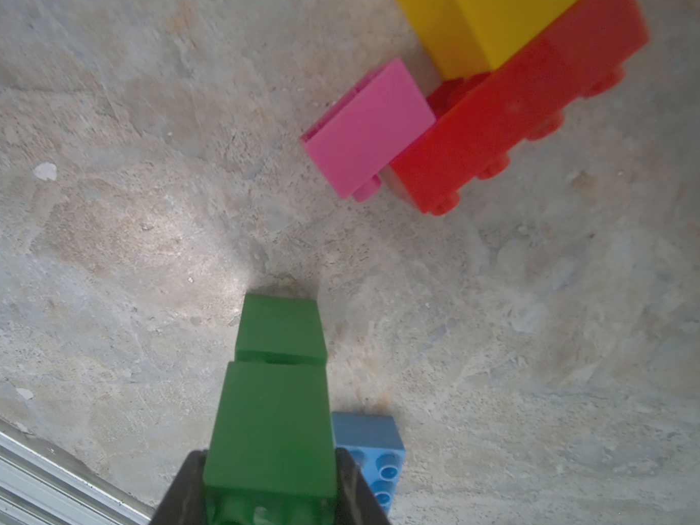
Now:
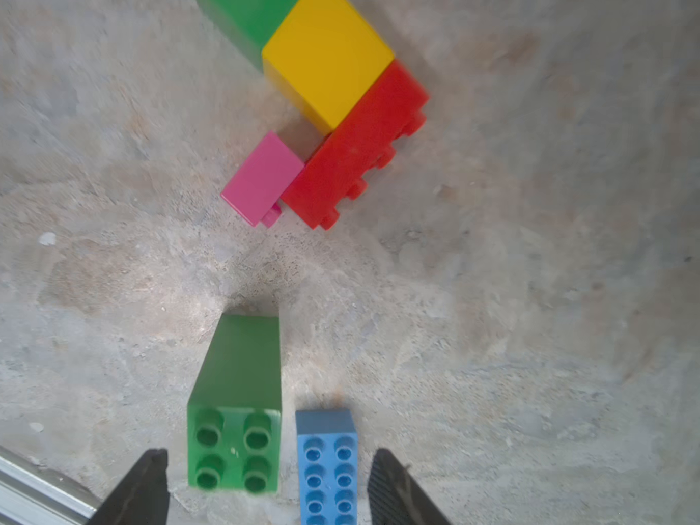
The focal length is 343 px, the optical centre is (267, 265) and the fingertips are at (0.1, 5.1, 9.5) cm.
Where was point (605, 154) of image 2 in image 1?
out of view
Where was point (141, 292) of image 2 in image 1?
[165, 256]
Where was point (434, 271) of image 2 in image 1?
[535, 278]
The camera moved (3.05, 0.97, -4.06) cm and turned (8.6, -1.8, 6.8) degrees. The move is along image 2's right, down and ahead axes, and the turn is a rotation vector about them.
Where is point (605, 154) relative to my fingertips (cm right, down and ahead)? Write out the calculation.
In image 1: out of view, so can't triangulate
Depth by eye ≈ 16.3 cm
Right of the camera ≈ 16.1 cm
Down from the camera ≈ -5.0 cm
From the fingertips = (right, down, depth) - fingertips = (16.1, -5.0, 16.3) - (0.1, 5.1, 9.5) = (16.0, -10.1, 6.8) cm
Is that point where the fingertips would close? no
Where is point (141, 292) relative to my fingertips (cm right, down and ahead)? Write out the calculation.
In image 1: (165, 256)
Lens distortion: small
Corrected for the turn = (165, 256) rotated by (-8.6, 1.8, -6.8) degrees = (178, 319)
Shift in x = 178 - 141 = 37 px
Pixels from centre = 178 - 267 = -89 px
Depth = (focal length · move right - pixels from centre · move ahead) / shift = (343 · 3.05 - (-89) · (-4.06)) / 37 = (1046.15 - 361.34) / 37 = 684.81 / 37 = 18.5 cm
Right of the camera ≈ -6.8 cm
Down from the camera ≈ 1.3 cm
From the fingertips = (right, down, depth) - fingertips = (-6.8, 1.3, 18.5) - (0.1, 5.1, 9.5) = (-6.9, -3.8, 9.0) cm
Is that point where the fingertips would close? no
